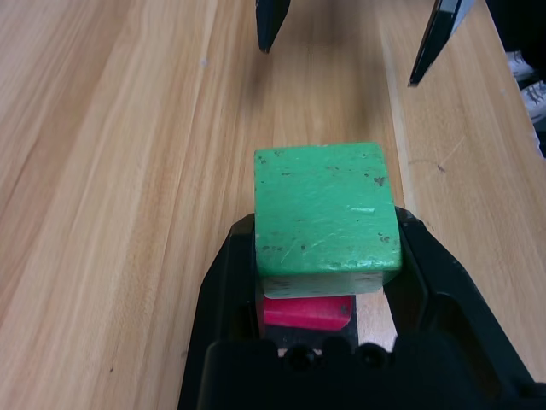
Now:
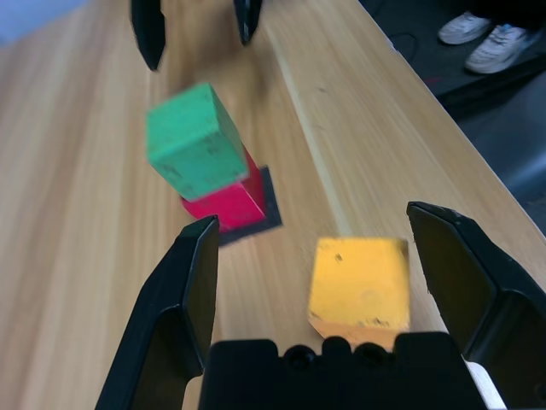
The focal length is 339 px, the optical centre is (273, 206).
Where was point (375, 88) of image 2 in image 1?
[508, 201]
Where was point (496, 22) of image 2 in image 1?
[539, 78]
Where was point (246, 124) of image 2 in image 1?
hidden
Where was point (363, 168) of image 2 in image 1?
hidden
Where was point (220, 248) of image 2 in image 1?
hidden
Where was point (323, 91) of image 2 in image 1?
[442, 172]
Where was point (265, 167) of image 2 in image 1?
hidden
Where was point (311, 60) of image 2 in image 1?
[434, 114]
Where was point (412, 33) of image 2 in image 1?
hidden
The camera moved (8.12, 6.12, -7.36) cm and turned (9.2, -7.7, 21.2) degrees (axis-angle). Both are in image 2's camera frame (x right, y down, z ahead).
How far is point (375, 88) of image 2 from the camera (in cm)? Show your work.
In image 1: (508, 201)
Lens distortion: small
With the camera's turn undone = (508, 201) rotated by (-9.2, 7.7, -21.2) degrees = (569, 154)
Shift in x = 569 − 375 = 194 px
Pixels from centre = 569 − 273 = 296 px
Depth = (focal length × move right − pixels from centre × move ahead) ÷ shift = (339 × 8.12 − 296 × (-7.36)) ÷ 194 = (2752.68 − (-2178.56)) ÷ 194 = 4931.24 ÷ 194 = 25.4 cm
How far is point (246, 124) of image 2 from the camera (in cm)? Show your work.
In image 1: hidden, so can't triangulate
Depth by eye ≈ 27.9 cm
